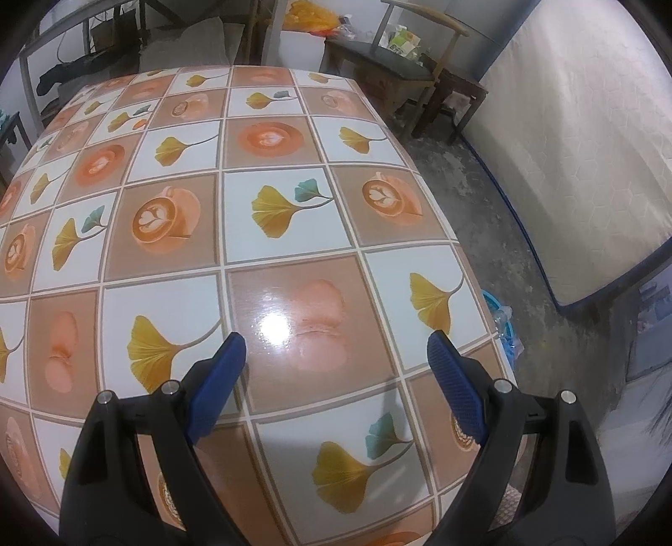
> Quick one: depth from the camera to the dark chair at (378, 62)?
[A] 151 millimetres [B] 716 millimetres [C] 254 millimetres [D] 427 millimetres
[B] 716 millimetres
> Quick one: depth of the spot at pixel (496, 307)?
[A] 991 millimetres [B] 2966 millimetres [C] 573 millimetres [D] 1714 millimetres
[C] 573 millimetres
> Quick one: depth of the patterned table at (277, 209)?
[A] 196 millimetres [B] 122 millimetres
[A] 196 millimetres
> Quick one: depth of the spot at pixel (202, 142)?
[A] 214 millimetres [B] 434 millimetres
[A] 214 millimetres
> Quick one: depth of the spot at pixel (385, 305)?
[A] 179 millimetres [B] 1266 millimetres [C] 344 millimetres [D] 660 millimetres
[A] 179 millimetres
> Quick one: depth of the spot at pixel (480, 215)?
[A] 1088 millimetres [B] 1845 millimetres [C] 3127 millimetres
[A] 1088 millimetres
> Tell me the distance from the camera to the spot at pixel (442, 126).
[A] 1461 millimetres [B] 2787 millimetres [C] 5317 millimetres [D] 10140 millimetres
[A] 1461 millimetres
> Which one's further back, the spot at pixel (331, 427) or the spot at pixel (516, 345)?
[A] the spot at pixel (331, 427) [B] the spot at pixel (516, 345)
[B] the spot at pixel (516, 345)
